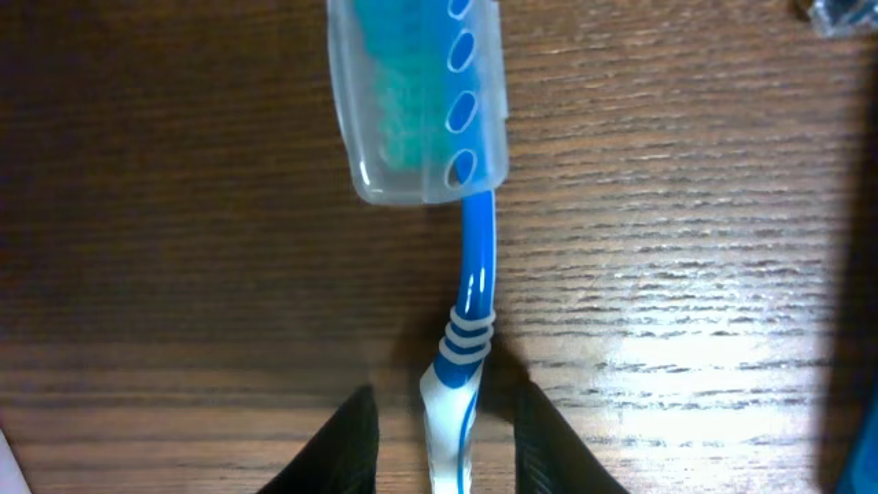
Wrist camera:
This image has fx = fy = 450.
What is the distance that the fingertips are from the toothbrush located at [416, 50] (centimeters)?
7.0 cm.
